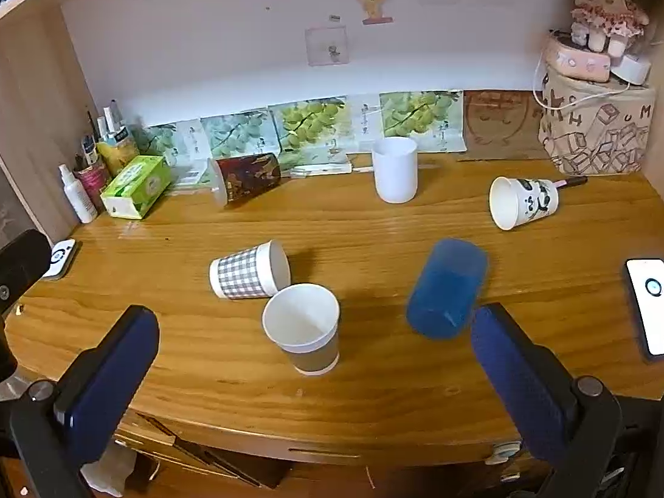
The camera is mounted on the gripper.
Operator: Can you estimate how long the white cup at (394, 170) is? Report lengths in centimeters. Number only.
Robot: 10.2
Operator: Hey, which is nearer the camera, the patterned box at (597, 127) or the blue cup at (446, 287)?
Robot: blue cup
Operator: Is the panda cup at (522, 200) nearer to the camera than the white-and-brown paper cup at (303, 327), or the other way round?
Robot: white-and-brown paper cup
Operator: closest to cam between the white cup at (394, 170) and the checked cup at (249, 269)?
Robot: checked cup
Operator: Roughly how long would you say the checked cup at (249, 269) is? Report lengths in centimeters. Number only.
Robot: 10.2
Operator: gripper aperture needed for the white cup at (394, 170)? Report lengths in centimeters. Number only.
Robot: 6.5
